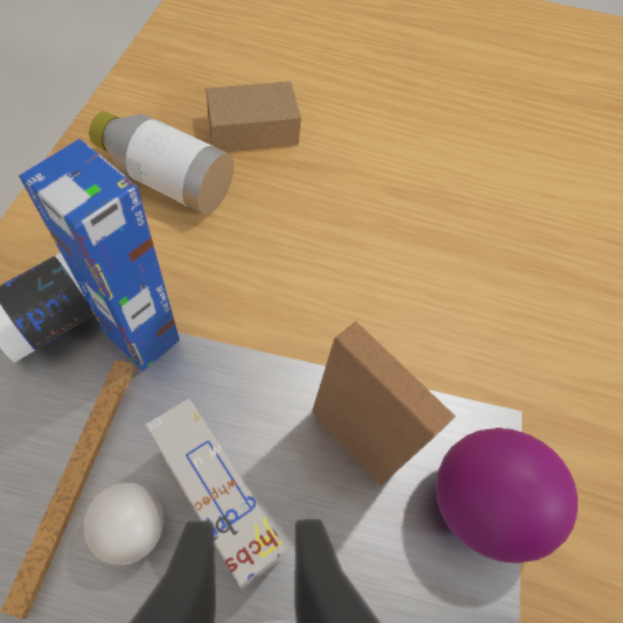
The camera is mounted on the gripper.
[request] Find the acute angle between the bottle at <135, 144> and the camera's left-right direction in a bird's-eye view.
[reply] ~29 degrees
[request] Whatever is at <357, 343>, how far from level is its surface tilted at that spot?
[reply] ~0 degrees
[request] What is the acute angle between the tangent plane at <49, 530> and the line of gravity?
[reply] ~89 degrees
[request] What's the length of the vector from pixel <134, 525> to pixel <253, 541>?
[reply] ~3 in
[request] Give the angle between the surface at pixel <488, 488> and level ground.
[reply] ~36 degrees
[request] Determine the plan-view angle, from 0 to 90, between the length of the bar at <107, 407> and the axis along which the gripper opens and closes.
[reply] ~74 degrees
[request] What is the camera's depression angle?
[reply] ~60 degrees
